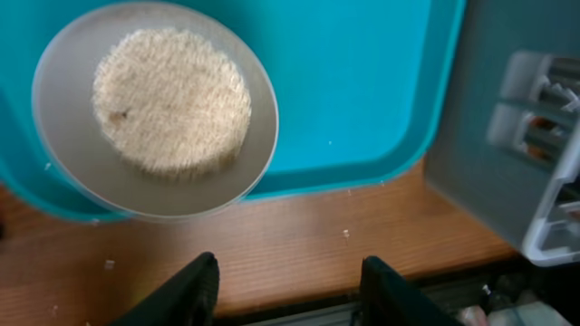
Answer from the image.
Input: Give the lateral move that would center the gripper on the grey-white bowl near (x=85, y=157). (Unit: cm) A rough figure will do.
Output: Something like 12 centimeters left.
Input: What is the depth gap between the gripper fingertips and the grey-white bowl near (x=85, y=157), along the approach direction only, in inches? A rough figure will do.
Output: Approximately 3 inches.
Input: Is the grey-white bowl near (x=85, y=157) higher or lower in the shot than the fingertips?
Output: In the shot, the grey-white bowl near (x=85, y=157) appears higher than the fingertips.
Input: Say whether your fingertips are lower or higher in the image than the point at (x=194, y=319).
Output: The fingertips are higher in the image.
